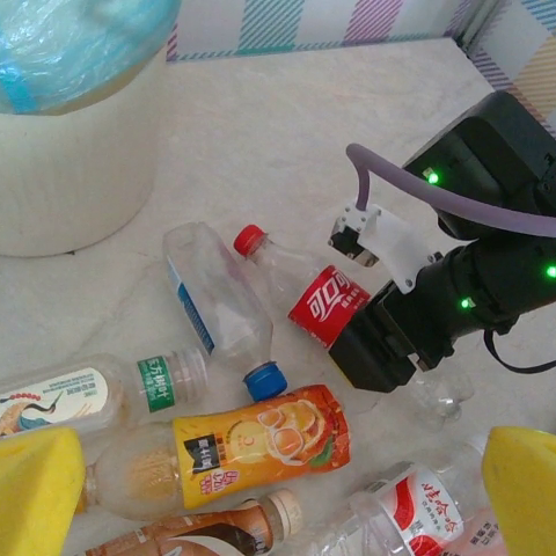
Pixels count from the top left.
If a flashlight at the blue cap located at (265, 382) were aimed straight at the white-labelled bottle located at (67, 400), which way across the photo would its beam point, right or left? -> Left
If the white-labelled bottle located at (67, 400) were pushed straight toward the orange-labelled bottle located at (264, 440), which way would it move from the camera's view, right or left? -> Right
